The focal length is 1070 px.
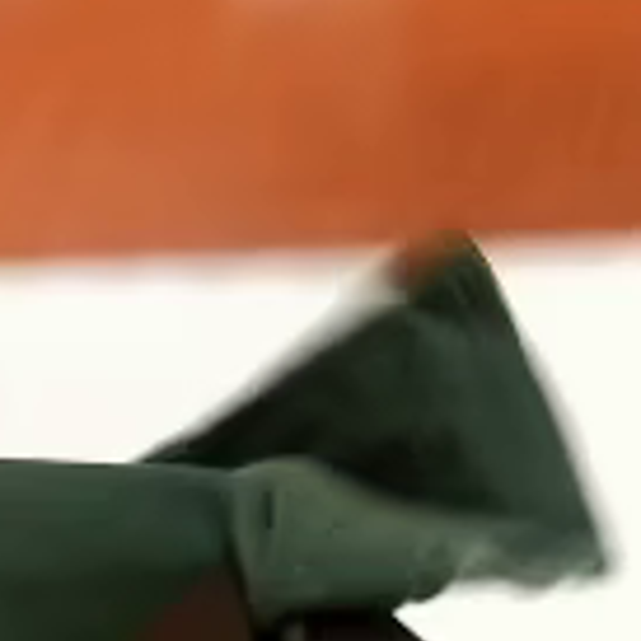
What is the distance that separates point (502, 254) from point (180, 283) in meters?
0.22

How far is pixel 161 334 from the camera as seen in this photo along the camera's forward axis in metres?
0.72

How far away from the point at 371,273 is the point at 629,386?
0.574 feet

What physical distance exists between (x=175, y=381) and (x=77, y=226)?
12.7cm

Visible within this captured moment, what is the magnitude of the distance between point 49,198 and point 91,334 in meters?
0.10

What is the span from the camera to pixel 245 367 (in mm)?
691

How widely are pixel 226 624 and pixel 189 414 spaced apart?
1.780ft

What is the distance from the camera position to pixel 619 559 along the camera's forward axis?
1.896 ft

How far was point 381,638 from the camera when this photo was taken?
149 mm

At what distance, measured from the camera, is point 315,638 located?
5.96 inches

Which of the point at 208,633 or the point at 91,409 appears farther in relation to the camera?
the point at 91,409

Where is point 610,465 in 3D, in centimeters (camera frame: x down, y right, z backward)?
(8.0, 16.0, -59.9)

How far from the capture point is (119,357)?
0.72 m

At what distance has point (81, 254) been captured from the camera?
74.6cm

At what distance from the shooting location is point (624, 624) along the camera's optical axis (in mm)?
566

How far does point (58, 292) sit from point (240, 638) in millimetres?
641

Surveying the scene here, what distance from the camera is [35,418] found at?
0.72 meters

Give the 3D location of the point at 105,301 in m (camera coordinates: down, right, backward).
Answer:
(-0.013, -0.151, -0.746)

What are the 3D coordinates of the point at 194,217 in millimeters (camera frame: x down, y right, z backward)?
(-68, -83, -705)
